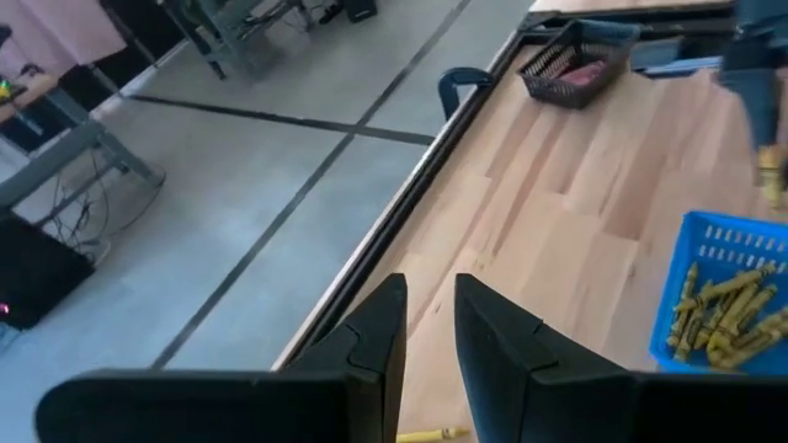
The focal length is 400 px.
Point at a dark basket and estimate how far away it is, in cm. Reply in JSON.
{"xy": [589, 42], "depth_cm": 63.8}
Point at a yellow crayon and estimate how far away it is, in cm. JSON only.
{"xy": [677, 327], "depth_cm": 34.9}
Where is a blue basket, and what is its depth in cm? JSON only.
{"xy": [731, 244], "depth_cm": 35.8}
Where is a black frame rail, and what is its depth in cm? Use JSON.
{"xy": [702, 23], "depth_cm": 58.3}
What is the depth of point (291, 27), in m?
4.007
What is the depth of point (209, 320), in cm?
181.6
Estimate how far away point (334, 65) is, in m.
3.129
